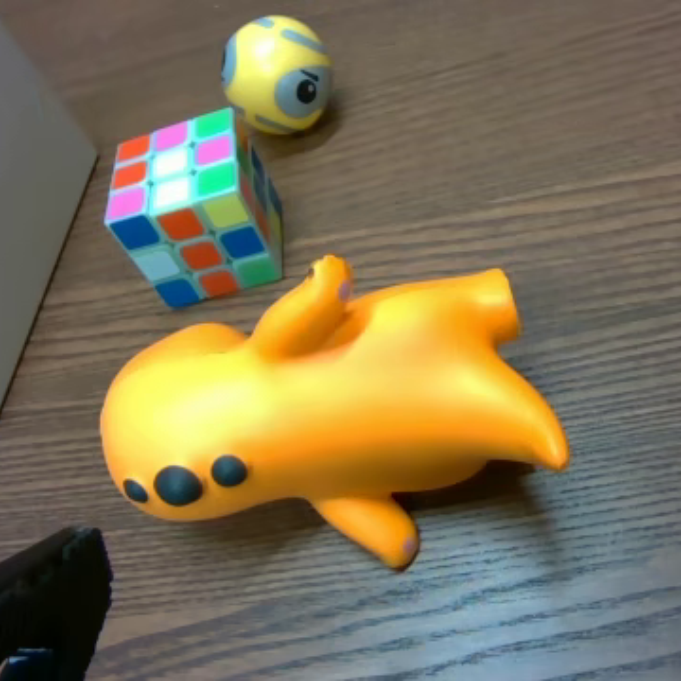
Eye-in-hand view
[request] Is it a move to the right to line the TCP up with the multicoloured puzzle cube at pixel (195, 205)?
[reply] No
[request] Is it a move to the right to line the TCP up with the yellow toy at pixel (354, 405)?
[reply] No
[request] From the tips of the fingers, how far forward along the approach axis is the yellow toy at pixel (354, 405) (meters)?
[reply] About 0.078 m.
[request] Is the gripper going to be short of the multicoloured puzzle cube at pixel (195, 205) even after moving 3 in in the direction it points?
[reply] Yes
